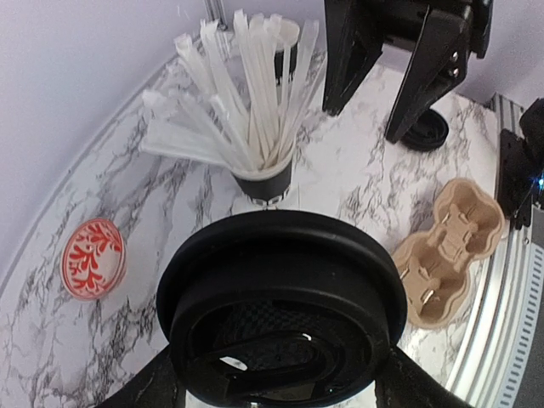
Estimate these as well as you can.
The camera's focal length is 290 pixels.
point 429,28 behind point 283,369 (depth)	25 millimetres
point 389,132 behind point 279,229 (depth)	79 millimetres
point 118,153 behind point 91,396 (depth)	180 millimetres
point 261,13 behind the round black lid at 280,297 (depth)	535 millimetres
